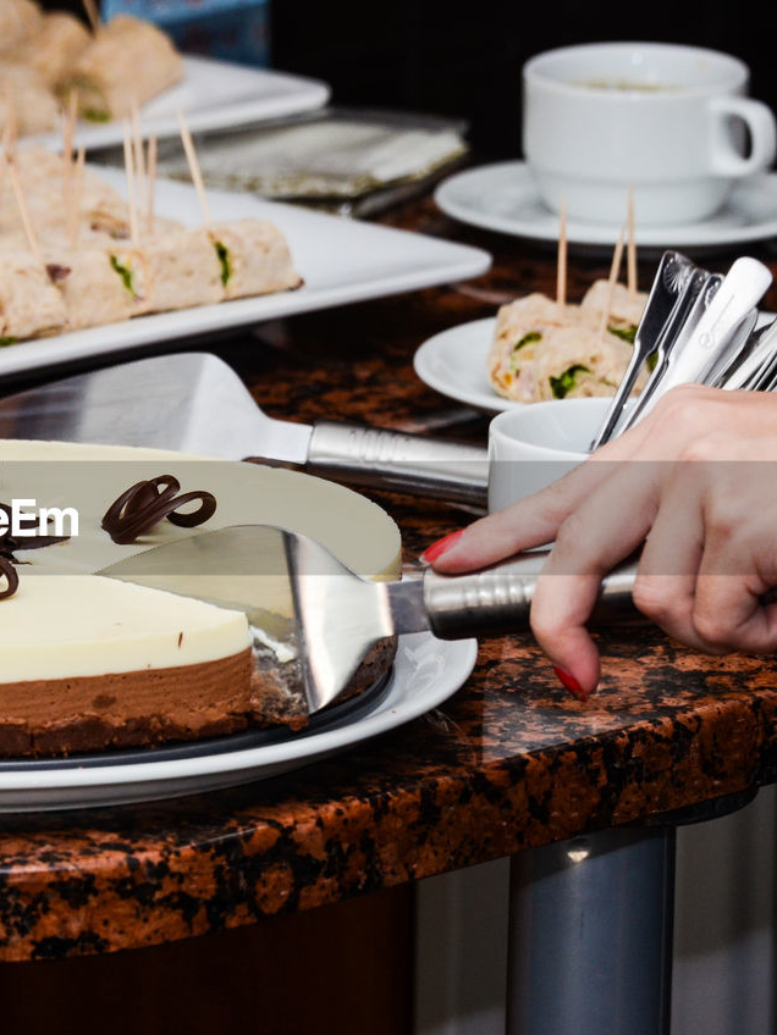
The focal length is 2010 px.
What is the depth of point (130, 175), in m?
2.201
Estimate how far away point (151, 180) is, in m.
2.230
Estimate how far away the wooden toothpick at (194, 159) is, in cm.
217.9
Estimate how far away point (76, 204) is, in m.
2.206
